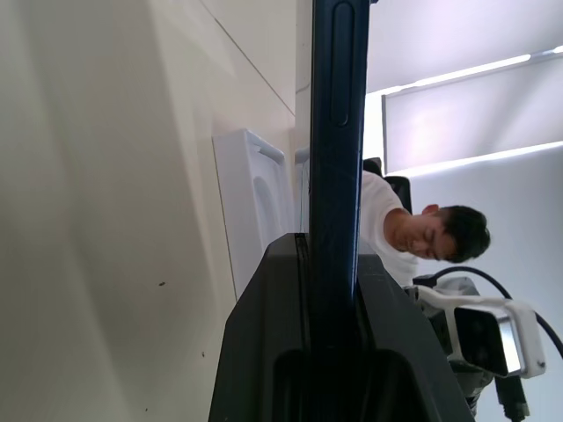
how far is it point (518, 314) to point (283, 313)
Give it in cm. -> about 22.0 centimetres
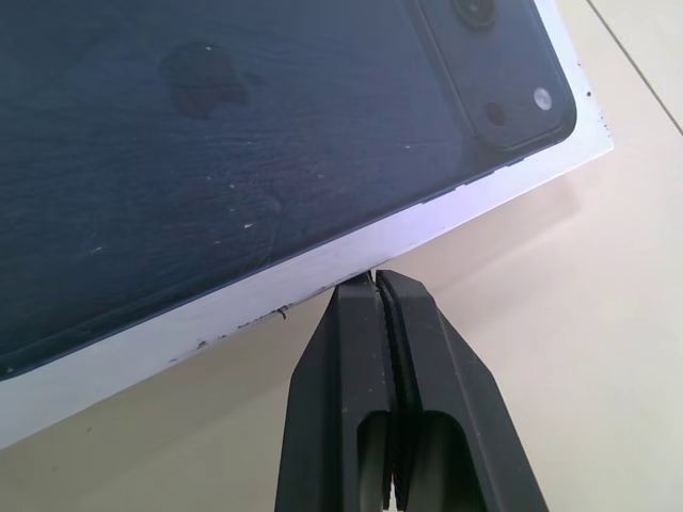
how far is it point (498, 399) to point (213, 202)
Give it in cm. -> about 6.2 centimetres
